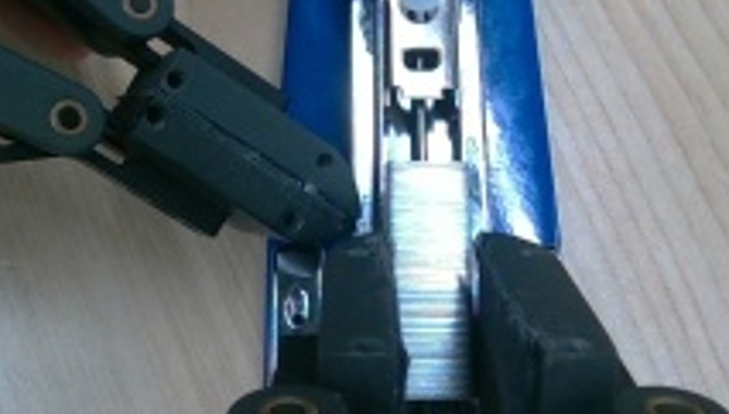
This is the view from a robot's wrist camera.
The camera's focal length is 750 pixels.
Between the spot at pixel 699,210 and the spot at pixel 333,169, the one closer to the camera is the spot at pixel 333,169.
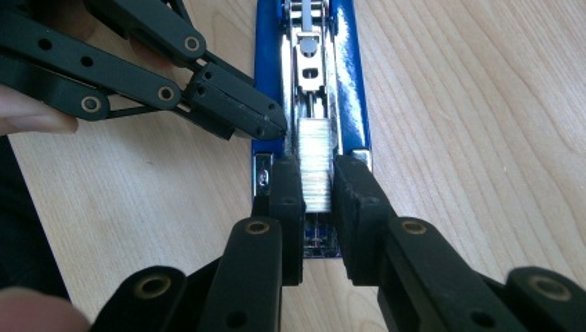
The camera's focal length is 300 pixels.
Between the spot at pixel 310,170 and the spot at pixel 114,180, the one closer to the camera is the spot at pixel 310,170.
